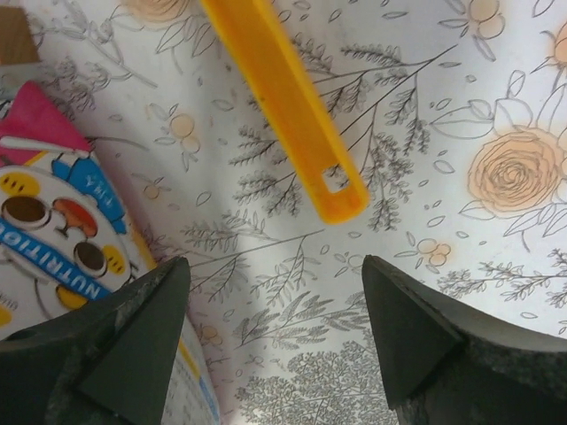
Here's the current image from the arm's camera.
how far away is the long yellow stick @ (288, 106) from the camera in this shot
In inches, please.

6.2 inches.

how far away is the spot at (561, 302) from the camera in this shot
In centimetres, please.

19.7 centimetres.

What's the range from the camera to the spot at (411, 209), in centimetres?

18.9 centimetres.

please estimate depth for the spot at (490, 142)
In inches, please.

6.7 inches.

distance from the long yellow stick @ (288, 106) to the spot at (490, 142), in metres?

0.092 metres.

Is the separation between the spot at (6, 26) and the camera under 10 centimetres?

Nope.

